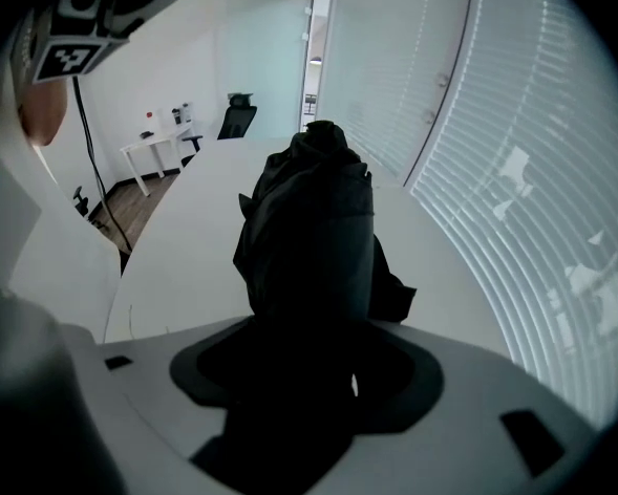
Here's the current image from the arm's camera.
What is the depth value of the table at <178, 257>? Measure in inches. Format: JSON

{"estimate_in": 7.5}

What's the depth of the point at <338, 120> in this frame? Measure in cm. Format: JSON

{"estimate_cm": 79.0}

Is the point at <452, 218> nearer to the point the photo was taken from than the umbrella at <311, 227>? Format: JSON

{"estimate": false}

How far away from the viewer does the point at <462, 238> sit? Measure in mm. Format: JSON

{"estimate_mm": 263}

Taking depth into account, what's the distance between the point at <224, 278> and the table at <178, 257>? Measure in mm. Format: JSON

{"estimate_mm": 84}

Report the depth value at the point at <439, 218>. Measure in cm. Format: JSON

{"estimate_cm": 32.0}

